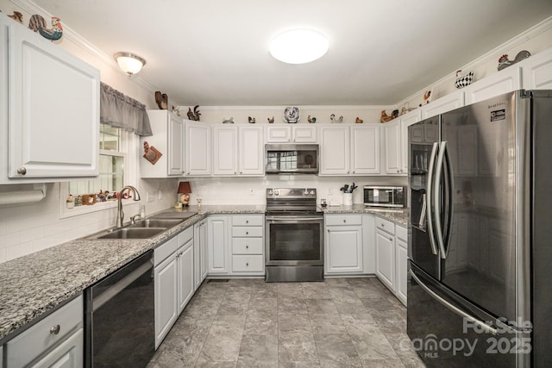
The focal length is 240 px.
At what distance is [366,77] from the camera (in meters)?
2.74

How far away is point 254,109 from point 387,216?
8.28 feet

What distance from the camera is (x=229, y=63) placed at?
2.34 meters

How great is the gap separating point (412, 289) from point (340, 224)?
1.39 metres

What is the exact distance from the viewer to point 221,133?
354 cm

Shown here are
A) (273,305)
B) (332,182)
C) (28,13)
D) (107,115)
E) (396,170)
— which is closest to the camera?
(28,13)

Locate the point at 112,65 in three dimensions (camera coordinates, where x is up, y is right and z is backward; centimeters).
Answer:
(116, -160, -231)

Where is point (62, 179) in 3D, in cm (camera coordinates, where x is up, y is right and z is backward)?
(2, -118, -130)

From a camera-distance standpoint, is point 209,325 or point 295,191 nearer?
point 209,325

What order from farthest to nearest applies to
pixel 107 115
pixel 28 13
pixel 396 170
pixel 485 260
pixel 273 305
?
pixel 396 170
pixel 273 305
pixel 107 115
pixel 28 13
pixel 485 260

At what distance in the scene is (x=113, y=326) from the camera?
130 centimetres

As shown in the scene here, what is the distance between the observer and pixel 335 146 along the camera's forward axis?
11.6 feet

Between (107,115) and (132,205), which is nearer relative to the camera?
(107,115)

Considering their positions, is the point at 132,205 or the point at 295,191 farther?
the point at 295,191

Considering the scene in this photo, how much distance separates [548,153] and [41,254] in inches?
110

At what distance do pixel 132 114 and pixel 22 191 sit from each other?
1.36 metres

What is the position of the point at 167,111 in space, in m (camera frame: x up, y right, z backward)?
(0.88, -1.31, -2.87)

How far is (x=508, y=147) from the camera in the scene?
110 cm

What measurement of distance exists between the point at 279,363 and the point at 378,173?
277 centimetres

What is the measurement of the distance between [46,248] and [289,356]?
74.8 inches

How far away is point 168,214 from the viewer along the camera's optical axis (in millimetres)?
2988

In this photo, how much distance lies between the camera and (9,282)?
3.54ft

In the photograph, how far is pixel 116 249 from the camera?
5.10 feet
